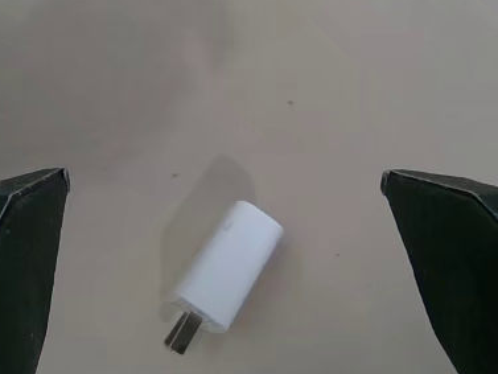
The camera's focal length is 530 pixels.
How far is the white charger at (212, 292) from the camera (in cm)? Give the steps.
Physical span ≈ 5.9 cm
Opposite edges: (174, 351), (264, 213)
Span in pixels = sqrt((264 - 174)^2 + (351 - 213)^2) = 165 px
Distance = focal length * physical span / span in pixels = 530 * 5.9 / 165 = 19.0 cm
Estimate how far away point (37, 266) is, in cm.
8.3
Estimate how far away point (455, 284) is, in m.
0.079
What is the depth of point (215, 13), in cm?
27.8
